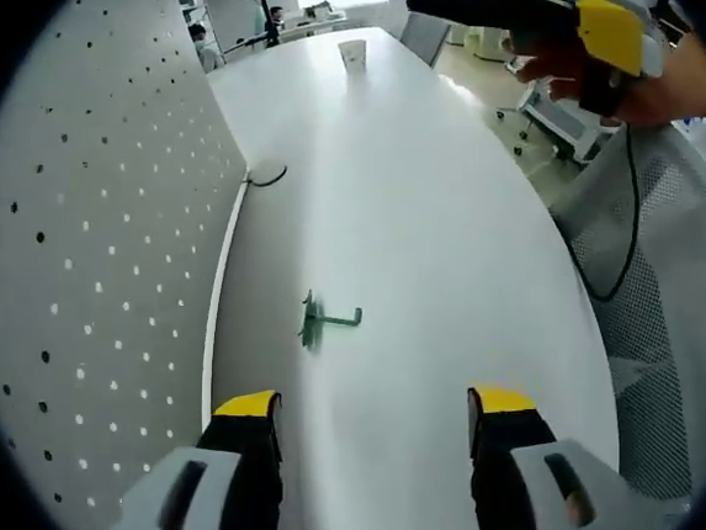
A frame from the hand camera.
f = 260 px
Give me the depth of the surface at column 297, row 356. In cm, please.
19.2 cm
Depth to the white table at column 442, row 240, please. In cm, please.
22.6 cm
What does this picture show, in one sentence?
It shows a gripper's view over a white tabletop holding a small green hook, next to a panel full of holes.
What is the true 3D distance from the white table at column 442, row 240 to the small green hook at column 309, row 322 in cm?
13.5 cm
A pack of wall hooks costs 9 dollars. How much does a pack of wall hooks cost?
9 dollars
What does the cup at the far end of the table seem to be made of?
It seems to be made of paper.
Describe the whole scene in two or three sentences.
A long white table runs away from the camera beside a perforated panel, with a small green hook-shaped piece lying on it and a cup near the far end. Black and yellow gripper jaws frame the bottom of the view, and a hand holds a similar device at the upper right. Mesh seating is on the right, and a person is visible in the background.
